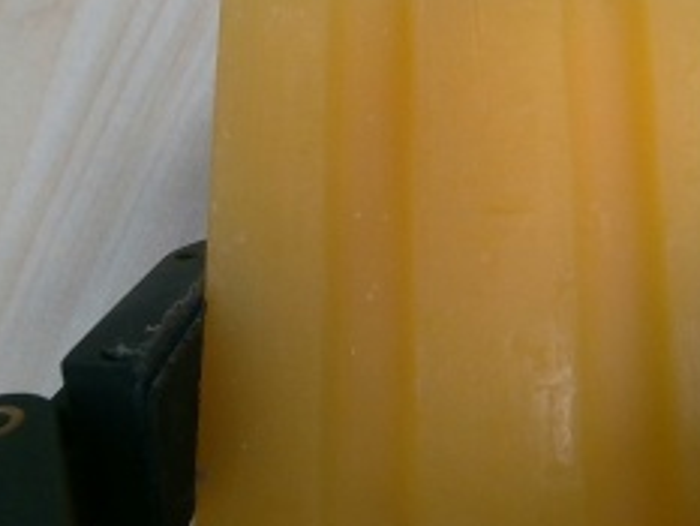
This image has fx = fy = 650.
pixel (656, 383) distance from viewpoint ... 7.2cm
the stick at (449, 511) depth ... no stick in this image
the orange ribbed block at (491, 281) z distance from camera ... 7.5cm
